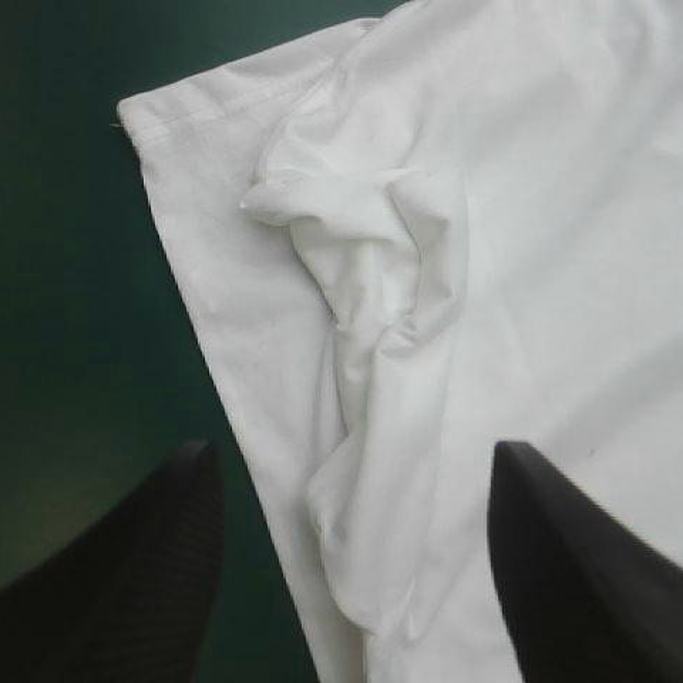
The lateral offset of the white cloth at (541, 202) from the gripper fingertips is 88 mm to the right.
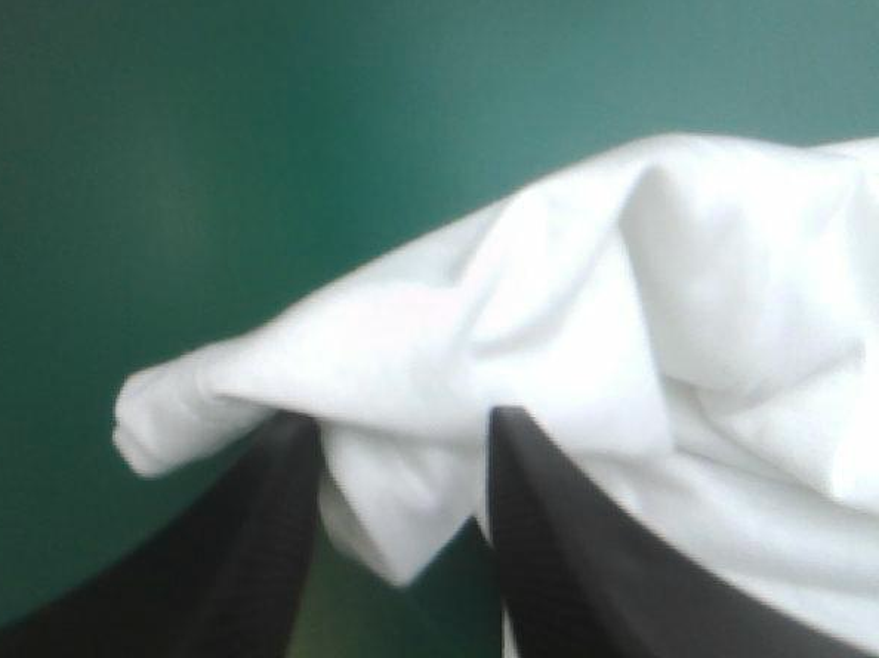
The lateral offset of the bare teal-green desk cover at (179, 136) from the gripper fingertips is 75 mm to the left.
